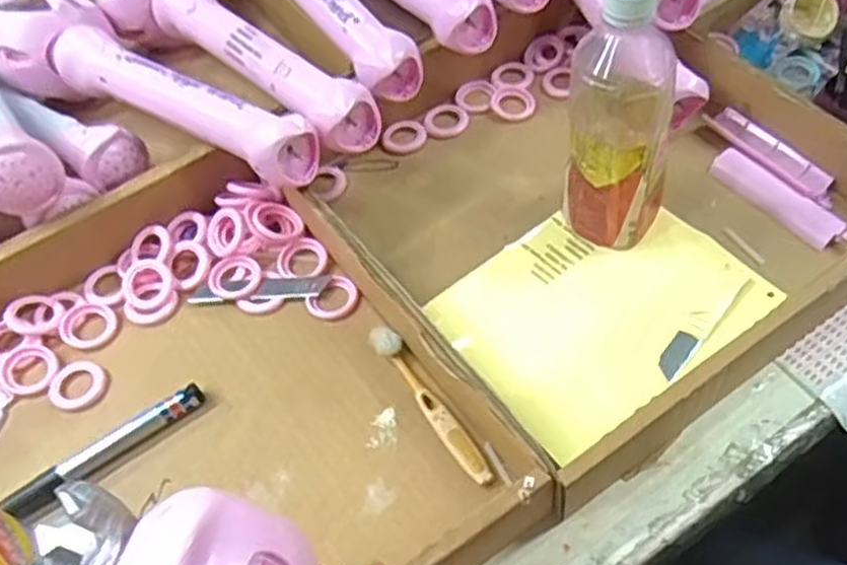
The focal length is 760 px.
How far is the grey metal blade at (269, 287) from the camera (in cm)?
56.0
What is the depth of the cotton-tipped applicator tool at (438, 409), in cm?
50.2
